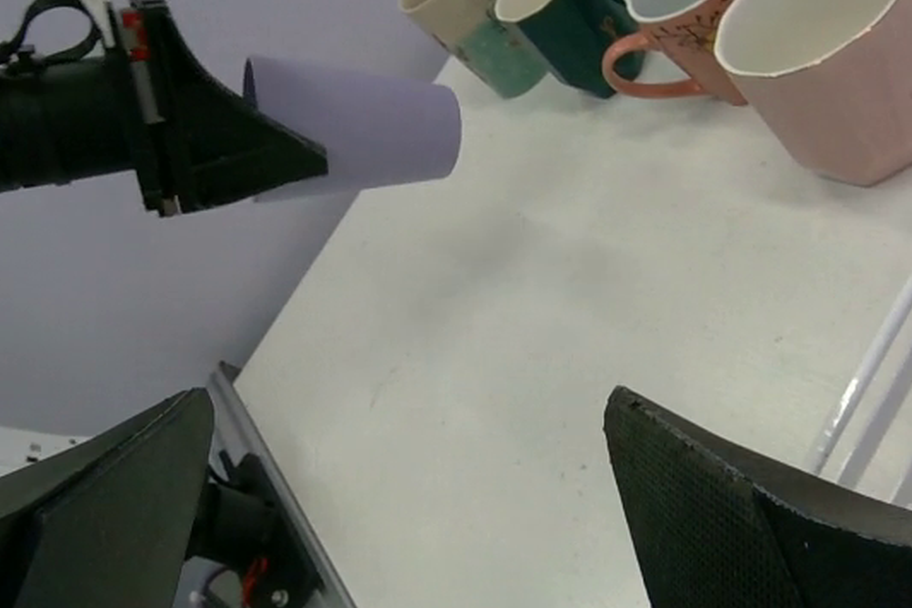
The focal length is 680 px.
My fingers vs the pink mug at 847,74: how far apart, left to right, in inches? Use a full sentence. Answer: Measured left/right from the fingertips, the pink mug at 847,74 sits 7.7 in right.
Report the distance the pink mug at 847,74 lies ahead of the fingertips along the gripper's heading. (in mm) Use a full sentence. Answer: Along the gripper's pointing direction, the pink mug at 847,74 lies ahead of the fingertips by 189 mm.
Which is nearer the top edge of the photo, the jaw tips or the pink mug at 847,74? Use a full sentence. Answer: The pink mug at 847,74 is nearer the top of the photo than the jaw tips.
